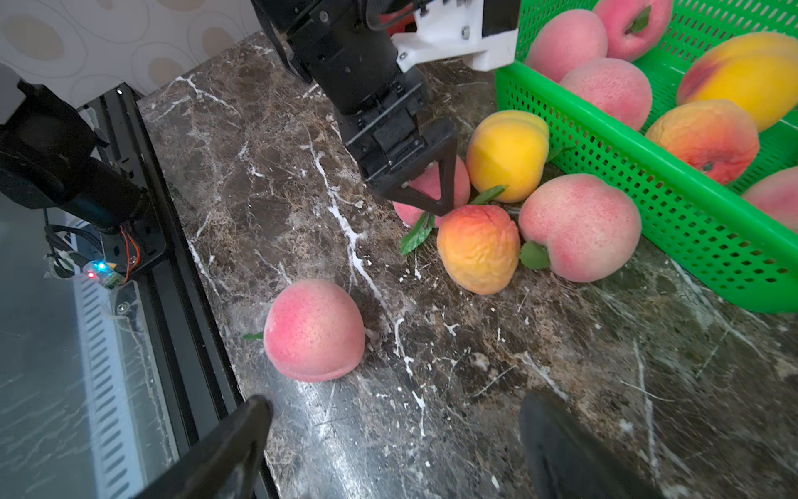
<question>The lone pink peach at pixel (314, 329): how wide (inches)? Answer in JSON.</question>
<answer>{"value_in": 2.9}</answer>
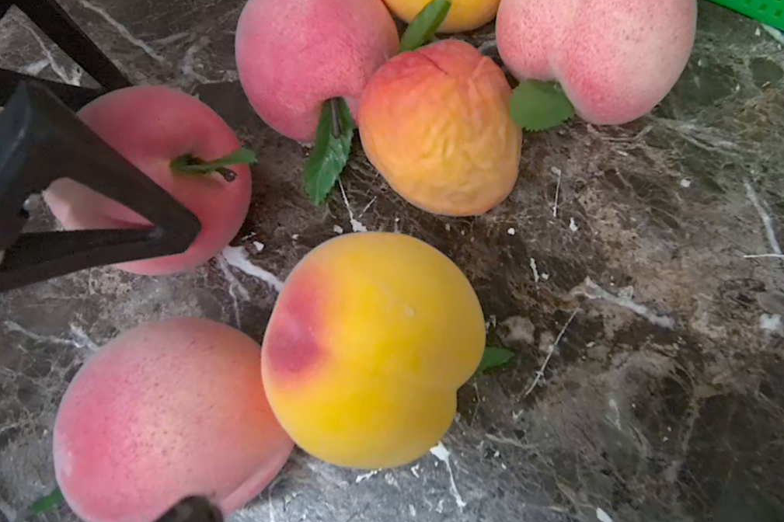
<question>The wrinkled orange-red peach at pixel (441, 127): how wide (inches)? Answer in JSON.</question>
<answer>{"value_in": 2.4}</answer>
